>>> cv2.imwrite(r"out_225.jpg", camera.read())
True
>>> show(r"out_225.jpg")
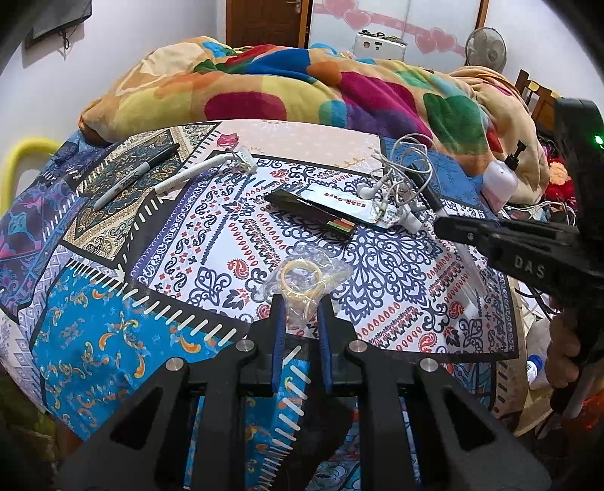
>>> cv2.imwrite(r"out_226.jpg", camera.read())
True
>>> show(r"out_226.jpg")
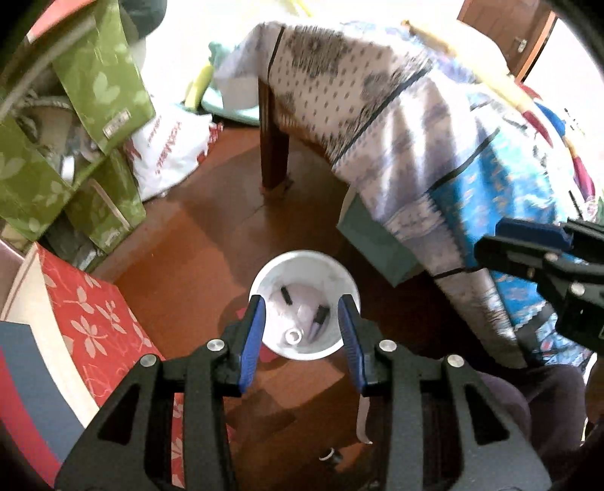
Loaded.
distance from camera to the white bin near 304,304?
Approximately 20.3 inches
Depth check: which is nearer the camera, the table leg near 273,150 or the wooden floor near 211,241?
The table leg
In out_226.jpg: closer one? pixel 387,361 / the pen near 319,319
Pixel 387,361
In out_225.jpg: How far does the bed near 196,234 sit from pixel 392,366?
Approximately 6.2 inches
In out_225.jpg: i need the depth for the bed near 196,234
Approximately 6.6 inches
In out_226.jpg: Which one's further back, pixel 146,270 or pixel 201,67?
Pixel 201,67
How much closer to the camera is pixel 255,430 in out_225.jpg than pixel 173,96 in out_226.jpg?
22.5 inches
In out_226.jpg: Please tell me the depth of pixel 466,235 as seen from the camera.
Approximately 8.7 inches
